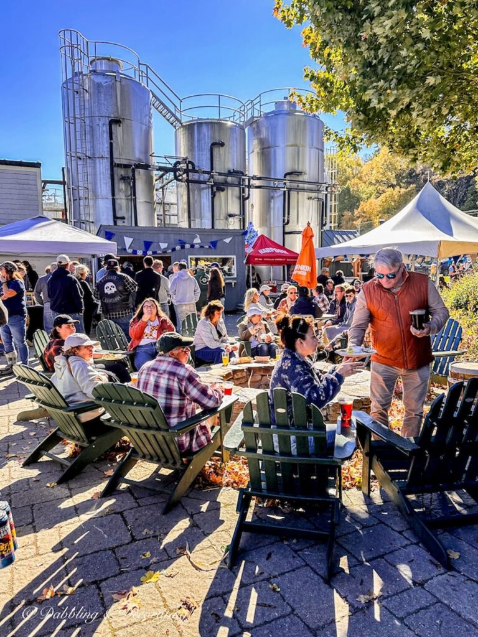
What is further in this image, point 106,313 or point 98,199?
point 98,199

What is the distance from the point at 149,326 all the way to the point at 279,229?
15.7 meters

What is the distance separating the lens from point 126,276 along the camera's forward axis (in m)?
8.15

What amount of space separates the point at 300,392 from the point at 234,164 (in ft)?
63.1

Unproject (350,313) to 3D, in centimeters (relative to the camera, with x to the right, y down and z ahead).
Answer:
(201, -10, 732)

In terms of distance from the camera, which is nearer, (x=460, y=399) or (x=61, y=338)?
(x=460, y=399)

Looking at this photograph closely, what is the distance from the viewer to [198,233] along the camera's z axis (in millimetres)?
14555

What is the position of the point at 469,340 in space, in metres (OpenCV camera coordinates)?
(3.88, 0.37, 6.86)

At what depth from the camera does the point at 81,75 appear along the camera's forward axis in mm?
16078

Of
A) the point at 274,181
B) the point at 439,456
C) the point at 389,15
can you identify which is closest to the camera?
the point at 439,456

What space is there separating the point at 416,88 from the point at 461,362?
2869mm

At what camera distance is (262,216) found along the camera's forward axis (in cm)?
2080

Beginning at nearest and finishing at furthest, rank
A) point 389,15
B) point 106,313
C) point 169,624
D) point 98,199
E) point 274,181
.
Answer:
point 169,624
point 389,15
point 106,313
point 98,199
point 274,181

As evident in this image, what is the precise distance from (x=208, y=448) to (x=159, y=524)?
2.27 feet

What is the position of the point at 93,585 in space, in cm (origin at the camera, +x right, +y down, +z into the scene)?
(-83, 153, 234)

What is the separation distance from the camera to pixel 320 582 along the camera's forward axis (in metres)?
2.32

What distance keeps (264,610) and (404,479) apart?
4.53 feet

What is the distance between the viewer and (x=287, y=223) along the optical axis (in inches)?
803

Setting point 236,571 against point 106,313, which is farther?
point 106,313

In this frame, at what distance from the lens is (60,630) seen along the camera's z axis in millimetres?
2051

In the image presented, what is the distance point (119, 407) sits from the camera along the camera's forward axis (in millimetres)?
3051

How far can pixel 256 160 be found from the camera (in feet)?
69.4

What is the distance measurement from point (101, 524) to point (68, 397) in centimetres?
125
